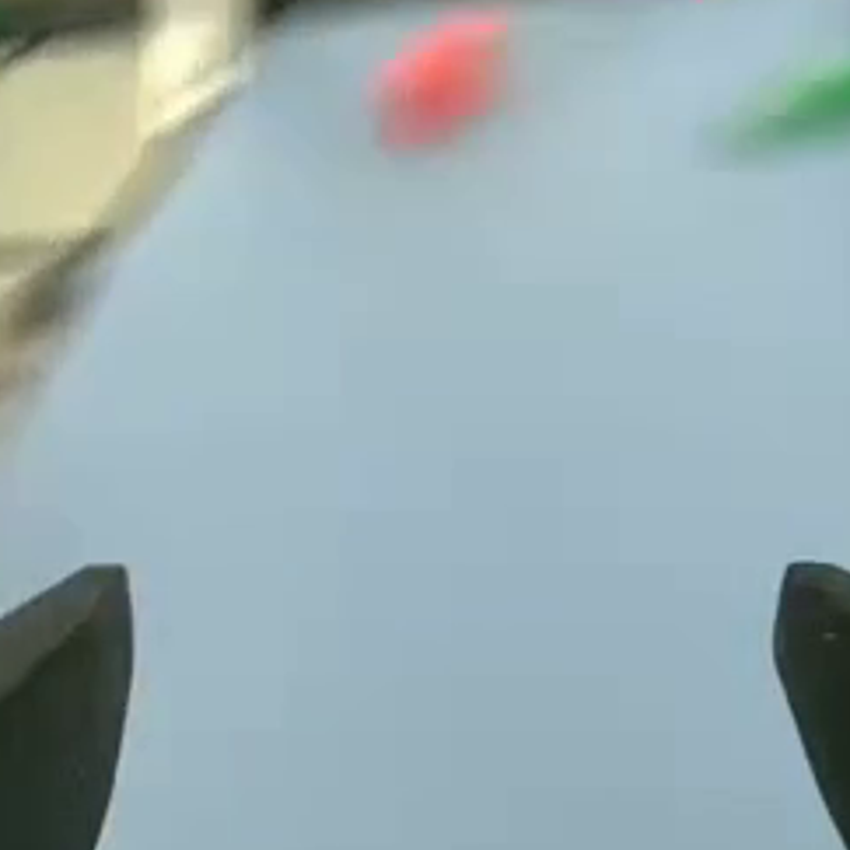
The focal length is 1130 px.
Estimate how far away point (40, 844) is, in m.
0.082
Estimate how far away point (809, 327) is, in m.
0.339
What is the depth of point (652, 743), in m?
0.263
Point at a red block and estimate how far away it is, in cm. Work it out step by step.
Location: (445, 75)
Edges: (416, 41), (473, 116)
Size in the image = √((473 - 416)² + (116 - 41)²) = 94 px
Physical size ≈ 3.9 cm
Depth = focal length · physical size / size in the image = 1130 · 3.9 / 94 = 46.9 cm
